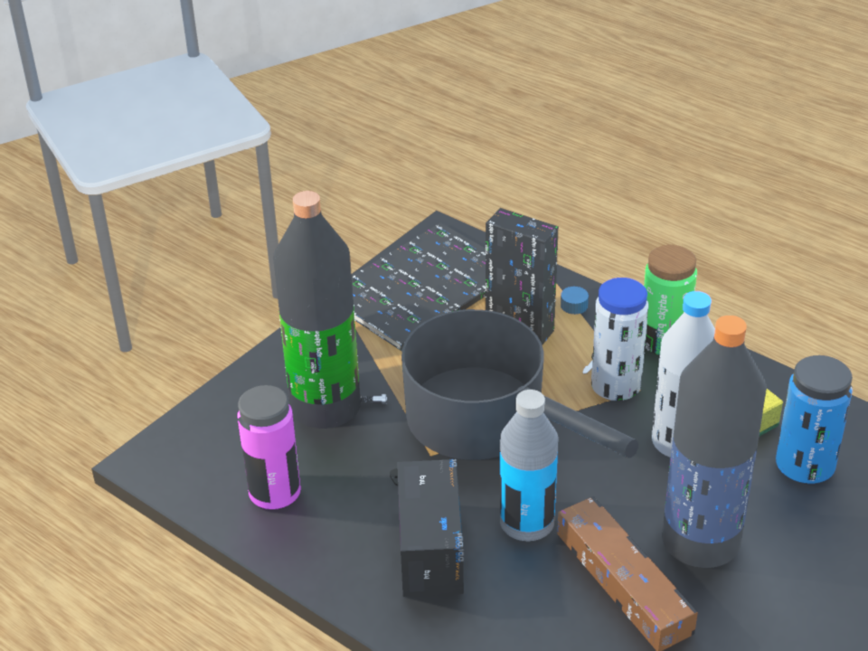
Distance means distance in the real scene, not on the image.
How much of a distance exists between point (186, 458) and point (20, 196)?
2.262 metres

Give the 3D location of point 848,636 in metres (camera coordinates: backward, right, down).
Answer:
(-1.549, 0.434, 0.326)

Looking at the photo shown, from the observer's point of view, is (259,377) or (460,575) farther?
(259,377)

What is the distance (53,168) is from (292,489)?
6.433 feet

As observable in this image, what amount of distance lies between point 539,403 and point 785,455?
0.338 m

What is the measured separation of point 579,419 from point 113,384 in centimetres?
183.8

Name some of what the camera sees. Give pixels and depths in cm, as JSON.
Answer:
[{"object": "pot", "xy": [481, 372], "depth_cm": 187.4}, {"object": "book", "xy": [419, 283], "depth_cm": 200.5}]

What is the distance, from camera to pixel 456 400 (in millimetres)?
1700

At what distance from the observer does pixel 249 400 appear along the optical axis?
1632 millimetres

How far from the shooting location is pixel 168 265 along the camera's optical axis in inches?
141.66

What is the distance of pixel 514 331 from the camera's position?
1.821m

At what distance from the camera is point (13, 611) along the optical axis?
2782 millimetres

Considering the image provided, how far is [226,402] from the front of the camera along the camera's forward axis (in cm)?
184.7

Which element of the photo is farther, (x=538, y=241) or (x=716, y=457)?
(x=538, y=241)

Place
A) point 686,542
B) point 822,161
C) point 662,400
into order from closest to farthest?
point 686,542, point 662,400, point 822,161

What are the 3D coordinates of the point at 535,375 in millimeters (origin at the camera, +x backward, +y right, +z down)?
(-1731, 119, 59)

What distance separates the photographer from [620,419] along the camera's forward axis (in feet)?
5.937

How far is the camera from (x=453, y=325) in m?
1.836
